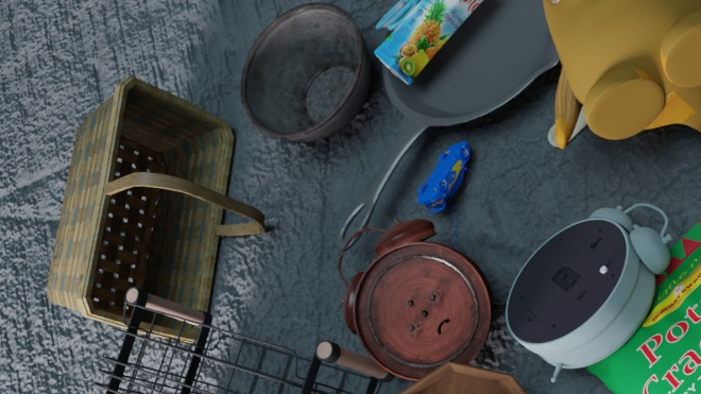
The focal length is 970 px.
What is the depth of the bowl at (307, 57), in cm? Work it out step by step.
Opposite edges: (306, 3), (305, 142)
Physical size ≈ 14.2 cm
Size in pixels = √((306 − 305)² + (142 − 3)²) = 139 px
Distance = focal length × physical size / size in pixels = 970 × 14.2 / 139 = 99.1 cm
